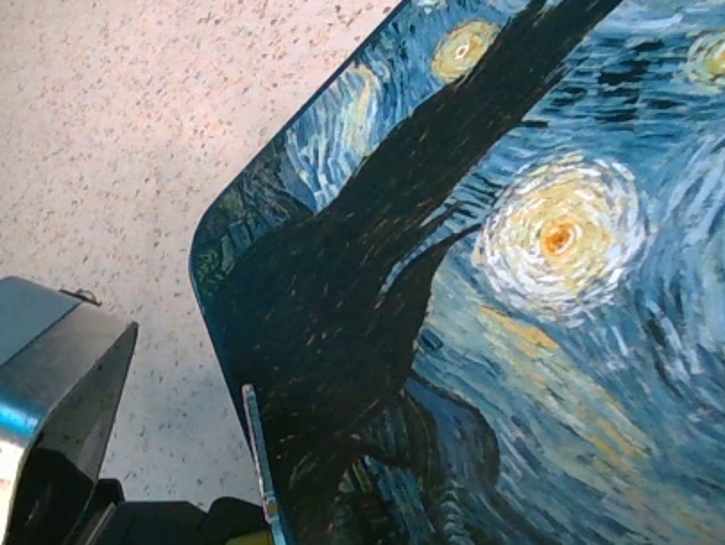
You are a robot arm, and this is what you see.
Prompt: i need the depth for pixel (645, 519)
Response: Roughly 80 millimetres.

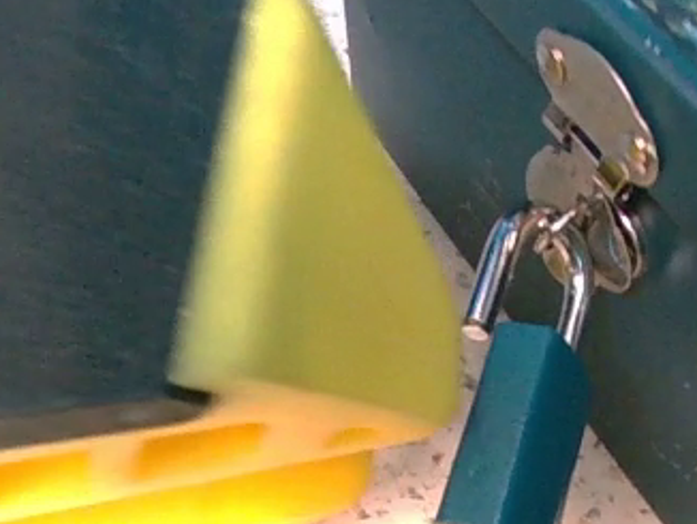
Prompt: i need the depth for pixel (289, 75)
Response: Roughly 64 millimetres.

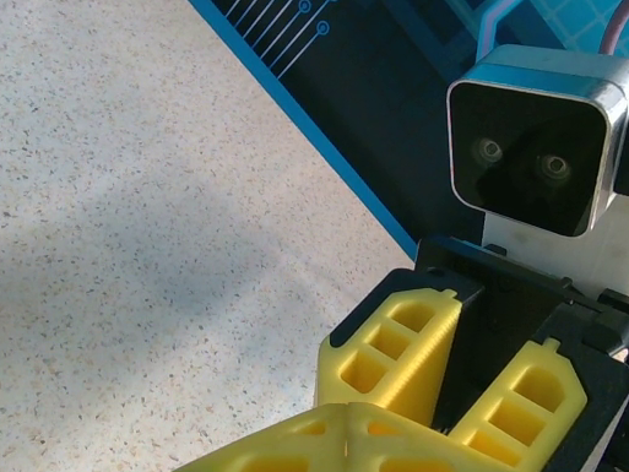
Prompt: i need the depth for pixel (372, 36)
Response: Roughly 627 millimetres.

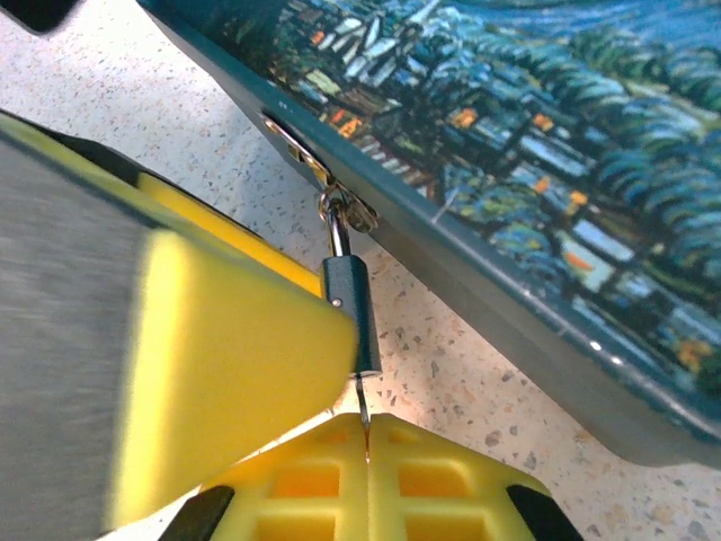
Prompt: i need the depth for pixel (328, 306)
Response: Roughly 68 millimetres.

